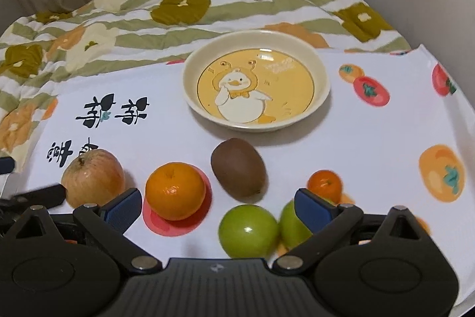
A grasp on the brown kiwi requires a jaw opening of about 4.9 centimetres.
The true length of the brown kiwi, not its pixel size, is 7.0 centimetres.
Between the yellow-red apple and the white fruit-print cloth, the one lying at greater depth is the white fruit-print cloth.
The z-distance from the camera to the brown kiwi is 23.3 centimetres.
